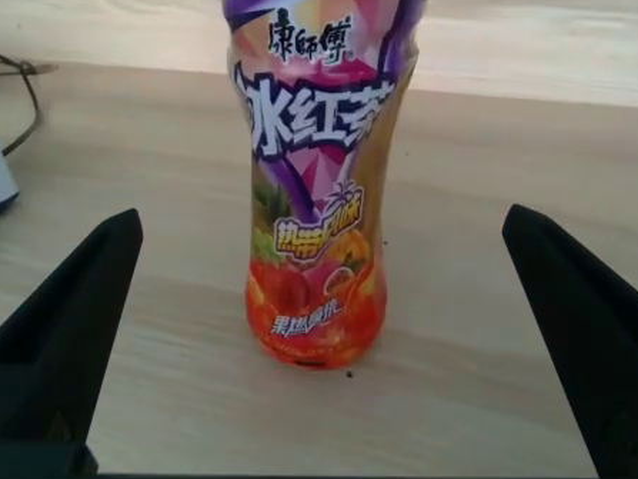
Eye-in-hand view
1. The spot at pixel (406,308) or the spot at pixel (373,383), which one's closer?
the spot at pixel (373,383)
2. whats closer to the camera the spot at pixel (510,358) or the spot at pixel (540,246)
the spot at pixel (540,246)
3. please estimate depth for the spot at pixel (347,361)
22.2 centimetres
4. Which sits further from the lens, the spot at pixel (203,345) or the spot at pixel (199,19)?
the spot at pixel (199,19)
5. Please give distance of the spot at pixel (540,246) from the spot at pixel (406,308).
15.9 centimetres
